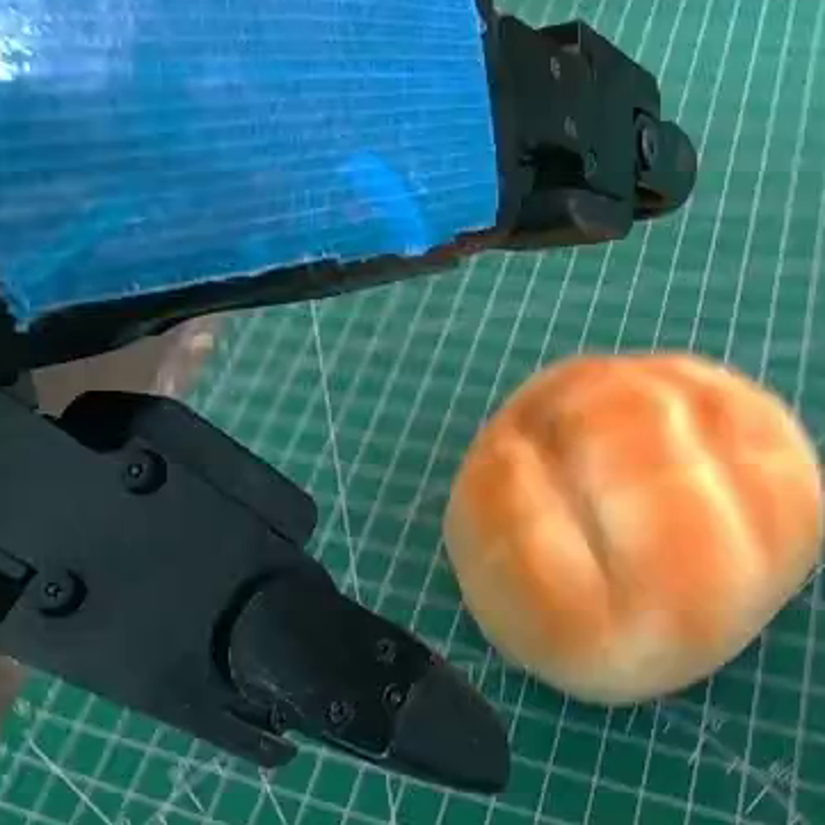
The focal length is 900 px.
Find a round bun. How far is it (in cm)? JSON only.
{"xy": [638, 522], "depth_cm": 16.6}
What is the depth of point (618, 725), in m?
0.188
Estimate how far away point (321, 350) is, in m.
0.254
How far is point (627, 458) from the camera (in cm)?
17.2
